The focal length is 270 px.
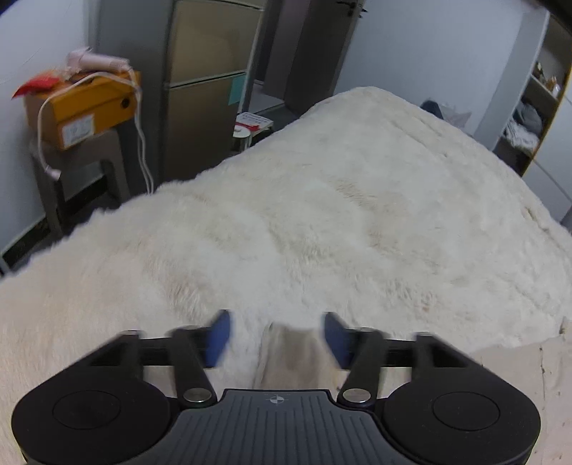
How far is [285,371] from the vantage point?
8.18 inches

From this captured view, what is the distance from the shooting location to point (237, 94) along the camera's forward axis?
0.92 meters

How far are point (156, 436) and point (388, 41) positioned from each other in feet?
8.86

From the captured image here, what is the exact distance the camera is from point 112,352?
2.94 inches

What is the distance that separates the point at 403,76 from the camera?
1799 millimetres

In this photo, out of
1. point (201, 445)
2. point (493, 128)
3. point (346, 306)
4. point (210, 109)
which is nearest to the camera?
point (201, 445)

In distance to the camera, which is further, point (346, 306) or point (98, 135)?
point (98, 135)

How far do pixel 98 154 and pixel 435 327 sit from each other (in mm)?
847

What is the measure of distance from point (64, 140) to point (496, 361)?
3.234ft

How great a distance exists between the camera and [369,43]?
1777 mm

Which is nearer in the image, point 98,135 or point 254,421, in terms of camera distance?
point 254,421

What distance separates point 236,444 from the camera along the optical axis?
0.140ft

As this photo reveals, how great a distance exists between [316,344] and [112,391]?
0.20 m

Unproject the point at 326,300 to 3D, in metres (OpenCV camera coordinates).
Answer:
(0.049, 0.051, 0.277)

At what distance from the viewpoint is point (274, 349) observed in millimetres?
219

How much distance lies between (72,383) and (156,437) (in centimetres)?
3.3

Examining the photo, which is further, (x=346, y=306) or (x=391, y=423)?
(x=346, y=306)

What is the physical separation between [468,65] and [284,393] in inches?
102.87

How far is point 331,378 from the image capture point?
215 mm

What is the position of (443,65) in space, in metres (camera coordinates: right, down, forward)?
(1.394, -1.598, 1.531)

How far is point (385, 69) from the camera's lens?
1.85 m

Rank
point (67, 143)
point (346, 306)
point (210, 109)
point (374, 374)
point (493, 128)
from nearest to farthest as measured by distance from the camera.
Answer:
point (374, 374)
point (346, 306)
point (67, 143)
point (210, 109)
point (493, 128)

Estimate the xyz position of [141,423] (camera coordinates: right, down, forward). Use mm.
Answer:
(-31, 38, 44)
